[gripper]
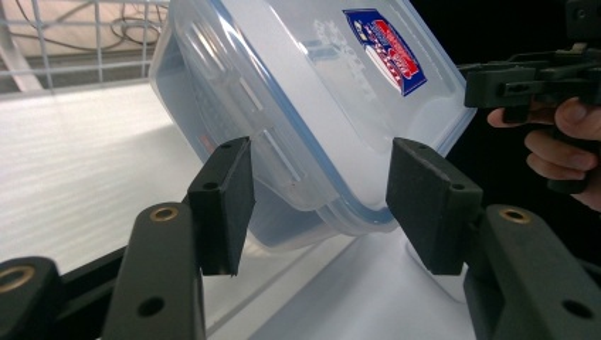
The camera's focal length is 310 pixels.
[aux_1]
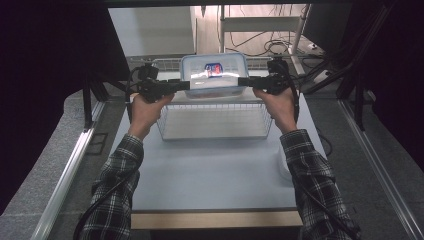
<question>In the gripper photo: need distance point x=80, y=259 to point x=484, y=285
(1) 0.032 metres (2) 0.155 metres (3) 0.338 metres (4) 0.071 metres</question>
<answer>(3)</answer>
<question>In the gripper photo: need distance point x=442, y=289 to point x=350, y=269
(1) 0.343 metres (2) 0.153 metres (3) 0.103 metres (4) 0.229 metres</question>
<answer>(2)</answer>
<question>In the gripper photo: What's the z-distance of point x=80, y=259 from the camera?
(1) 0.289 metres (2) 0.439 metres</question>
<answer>(1)</answer>
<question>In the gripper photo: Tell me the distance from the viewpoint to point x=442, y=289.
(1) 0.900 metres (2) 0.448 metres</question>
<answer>(2)</answer>
